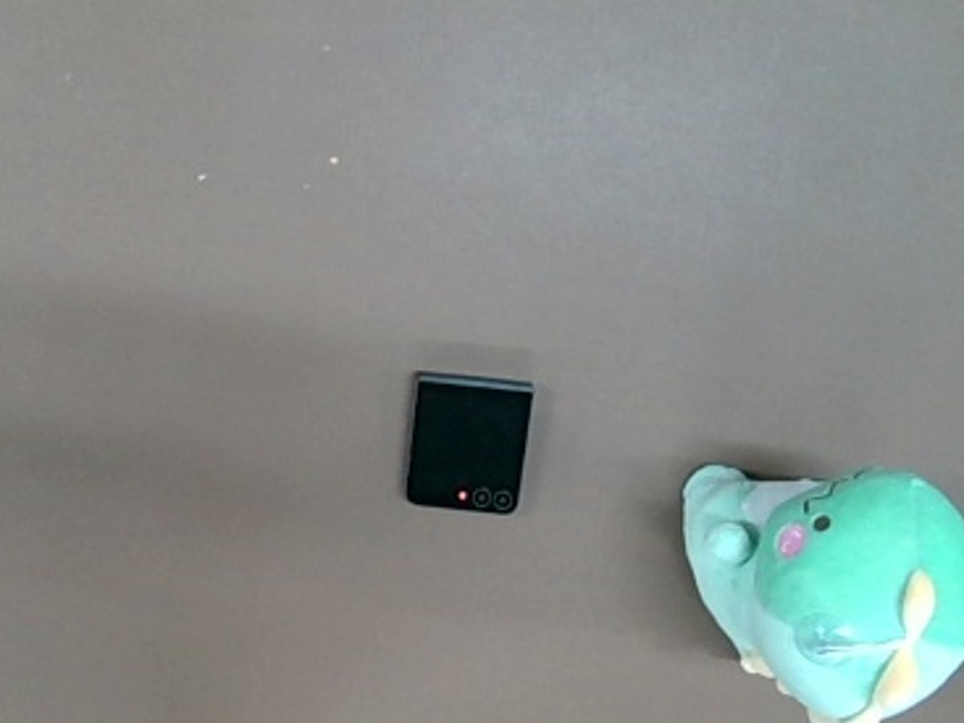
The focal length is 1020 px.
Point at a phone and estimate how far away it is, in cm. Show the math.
Location: (468, 443)
Endpoints: (462, 508), (474, 377)
Size in pixels = √((474 - 462)² + (508 - 377)²) = 132 px
Actual size ≈ 8.3 cm
Depth = focal length × actual size / size in pixels = 1020 × 8.3 / 132 = 64.1 cm
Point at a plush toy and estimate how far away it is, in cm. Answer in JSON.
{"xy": [839, 595], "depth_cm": 47.0}
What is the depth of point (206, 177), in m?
0.613
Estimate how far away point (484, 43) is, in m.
0.582
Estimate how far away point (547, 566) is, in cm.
65.5
